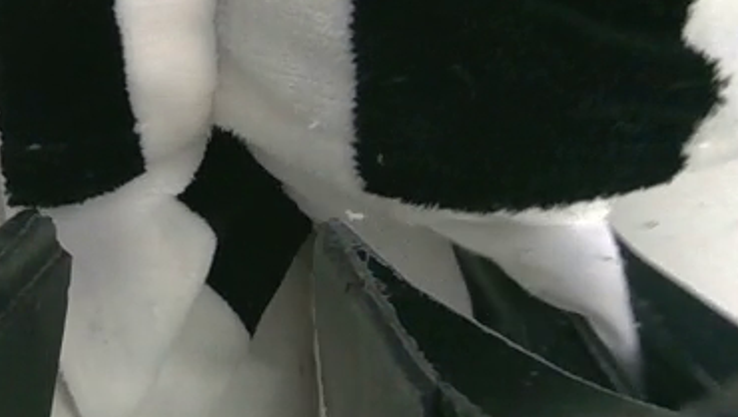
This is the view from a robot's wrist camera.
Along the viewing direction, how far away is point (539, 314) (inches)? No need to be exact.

8 inches

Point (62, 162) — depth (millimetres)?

186 millimetres

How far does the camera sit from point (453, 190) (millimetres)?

190 millimetres

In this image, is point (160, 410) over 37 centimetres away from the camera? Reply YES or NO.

NO

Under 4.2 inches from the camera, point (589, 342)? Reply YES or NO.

NO

